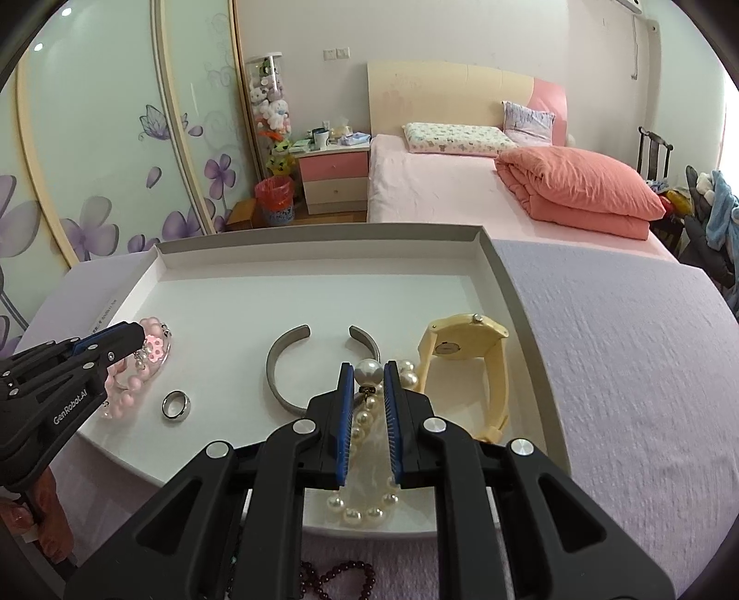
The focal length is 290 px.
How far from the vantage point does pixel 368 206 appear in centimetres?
104.8

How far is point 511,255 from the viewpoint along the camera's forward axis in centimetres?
23.6

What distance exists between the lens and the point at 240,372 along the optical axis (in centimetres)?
16.2

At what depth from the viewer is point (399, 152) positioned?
1392mm

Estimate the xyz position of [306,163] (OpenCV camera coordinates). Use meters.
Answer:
(-0.377, -0.834, 1.573)

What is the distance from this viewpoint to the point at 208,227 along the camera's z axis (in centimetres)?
131.3

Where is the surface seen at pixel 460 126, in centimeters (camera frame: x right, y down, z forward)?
(57.9, -109.7, 149.5)

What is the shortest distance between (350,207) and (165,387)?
1.746 metres

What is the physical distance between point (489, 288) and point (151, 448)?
0.251 m

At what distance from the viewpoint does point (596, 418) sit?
11.9 cm

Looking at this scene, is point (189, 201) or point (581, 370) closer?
point (581, 370)

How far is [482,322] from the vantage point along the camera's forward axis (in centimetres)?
13.2

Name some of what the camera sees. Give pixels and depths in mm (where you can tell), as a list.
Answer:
- pale yellow watch (462, 346): 146 mm
- small ring (177, 406)
- grey open cuff (277, 369): 163 mm
- shallow white tray (501, 277): 175 mm
- pearl bracelet (367, 512)
- pearl earring (368, 372): 125 mm

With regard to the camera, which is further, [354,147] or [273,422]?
[354,147]

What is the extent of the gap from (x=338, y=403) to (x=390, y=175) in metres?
1.222

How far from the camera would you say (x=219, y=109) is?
4.068 ft

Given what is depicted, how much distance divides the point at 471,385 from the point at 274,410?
0.110m
